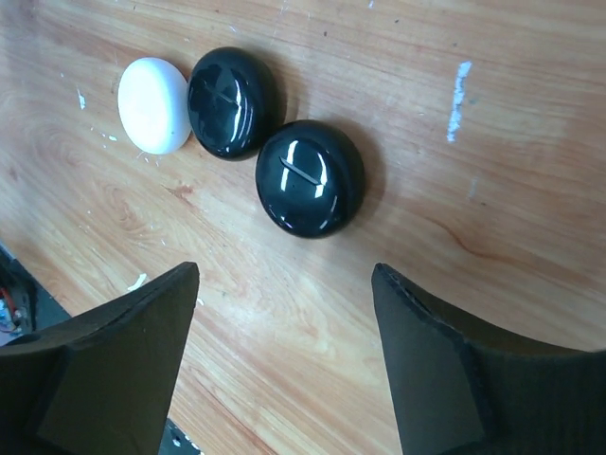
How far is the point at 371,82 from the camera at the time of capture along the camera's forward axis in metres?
0.139

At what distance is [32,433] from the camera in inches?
2.45

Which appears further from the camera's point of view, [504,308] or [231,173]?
[231,173]

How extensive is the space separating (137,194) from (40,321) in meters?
0.288

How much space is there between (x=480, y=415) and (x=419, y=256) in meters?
0.087

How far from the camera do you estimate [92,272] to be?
1.047 ft

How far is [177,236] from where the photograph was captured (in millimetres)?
234

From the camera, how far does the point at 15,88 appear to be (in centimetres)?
31.4

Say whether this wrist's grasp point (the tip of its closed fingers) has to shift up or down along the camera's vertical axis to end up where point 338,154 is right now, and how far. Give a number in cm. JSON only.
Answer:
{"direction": "up", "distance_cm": 4.5}

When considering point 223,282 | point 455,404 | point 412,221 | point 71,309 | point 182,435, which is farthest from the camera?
point 71,309

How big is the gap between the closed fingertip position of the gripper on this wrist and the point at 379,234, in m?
0.042

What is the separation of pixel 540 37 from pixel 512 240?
63mm

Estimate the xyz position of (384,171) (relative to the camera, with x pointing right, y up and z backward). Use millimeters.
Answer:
(33, 21, -145)

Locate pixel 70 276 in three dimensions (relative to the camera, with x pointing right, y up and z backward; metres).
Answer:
(-0.219, -0.049, -0.348)

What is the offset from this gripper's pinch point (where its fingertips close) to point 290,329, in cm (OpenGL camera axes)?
(0.1, -3.6, -4.8)

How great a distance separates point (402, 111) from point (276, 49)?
0.063 metres

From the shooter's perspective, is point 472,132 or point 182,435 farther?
point 182,435

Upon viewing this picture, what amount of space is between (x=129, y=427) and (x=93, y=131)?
231 millimetres

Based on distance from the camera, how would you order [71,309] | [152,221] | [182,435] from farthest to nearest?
[71,309]
[182,435]
[152,221]

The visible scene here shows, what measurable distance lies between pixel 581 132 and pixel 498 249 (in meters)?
0.044

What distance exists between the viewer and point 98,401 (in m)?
0.077

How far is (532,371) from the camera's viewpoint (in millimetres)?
49

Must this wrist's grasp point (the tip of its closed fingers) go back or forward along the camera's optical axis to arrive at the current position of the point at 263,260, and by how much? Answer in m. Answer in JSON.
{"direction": "forward", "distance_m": 0.047}

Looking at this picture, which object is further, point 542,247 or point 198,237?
point 198,237

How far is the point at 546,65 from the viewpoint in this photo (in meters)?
0.108

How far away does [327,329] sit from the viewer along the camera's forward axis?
183mm

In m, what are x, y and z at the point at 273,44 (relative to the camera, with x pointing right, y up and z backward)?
(-0.012, 0.079, -0.159)
